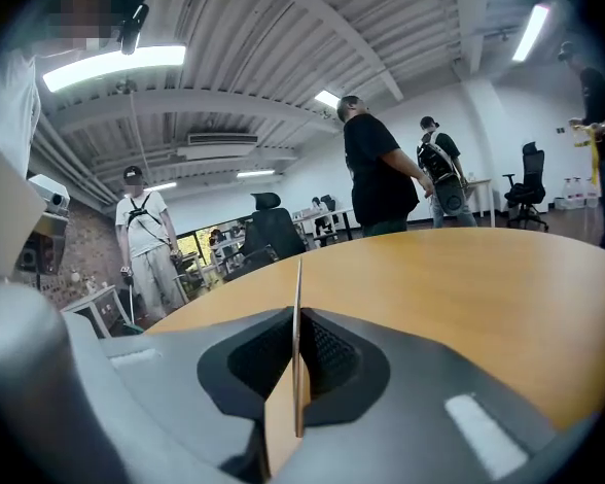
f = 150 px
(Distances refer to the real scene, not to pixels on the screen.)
Between the spot at (369, 267) and the spot at (380, 281), the distance is 7.8cm.
Between the spot at (281, 126) and the spot at (290, 261), the distance is 398.1cm.
Between the spot at (376, 304) and the spot at (193, 181), the distance is 581.0cm.
Along the camera's viewing axis, the spot at (332, 152) is 405.3cm out.
The camera is separated from the spot at (281, 126) by 325.6cm.
By my estimate, the spot at (380, 281) is 29.5cm from the camera.
The depth of the spot at (290, 261) is 59.7cm.
